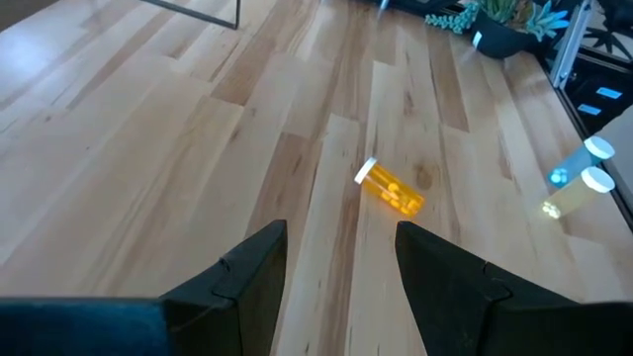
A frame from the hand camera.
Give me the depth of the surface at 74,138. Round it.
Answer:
About 26 cm.
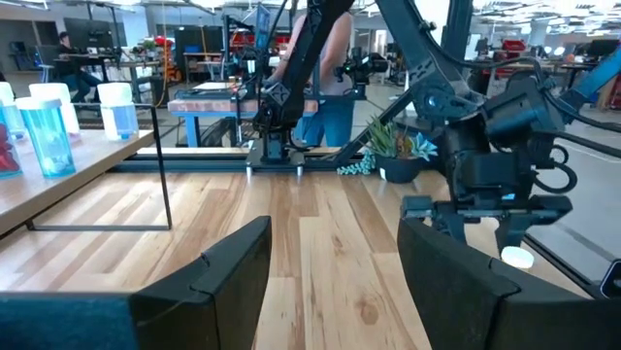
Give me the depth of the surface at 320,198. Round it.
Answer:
About 57 cm.
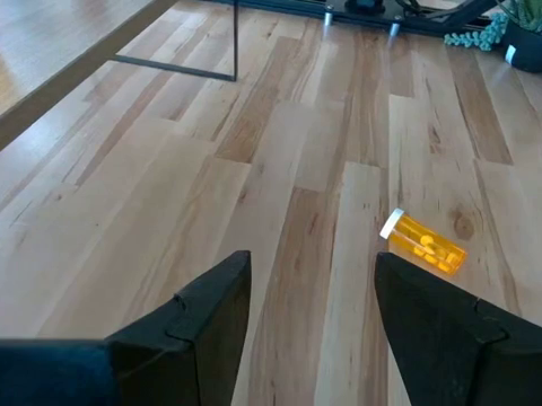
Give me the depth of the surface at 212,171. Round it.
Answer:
About 35 cm.
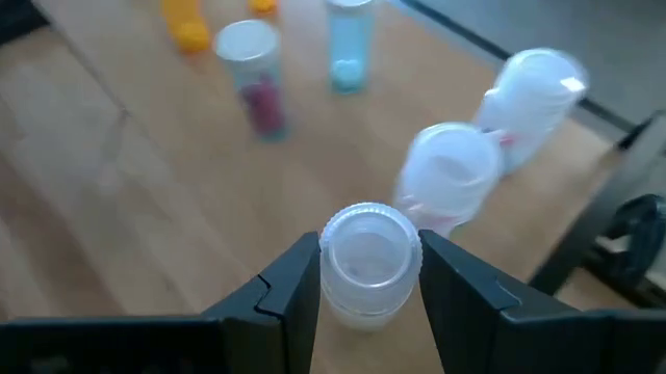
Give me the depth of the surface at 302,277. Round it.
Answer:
About 7 cm.
